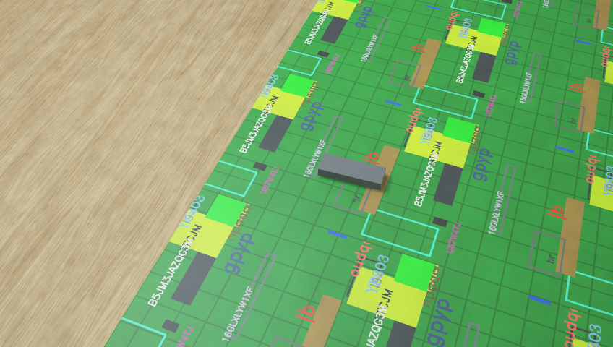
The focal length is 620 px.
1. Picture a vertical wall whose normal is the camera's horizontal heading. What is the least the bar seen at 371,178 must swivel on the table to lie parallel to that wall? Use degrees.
17
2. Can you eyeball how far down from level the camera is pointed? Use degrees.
51
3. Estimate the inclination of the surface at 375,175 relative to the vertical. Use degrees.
90
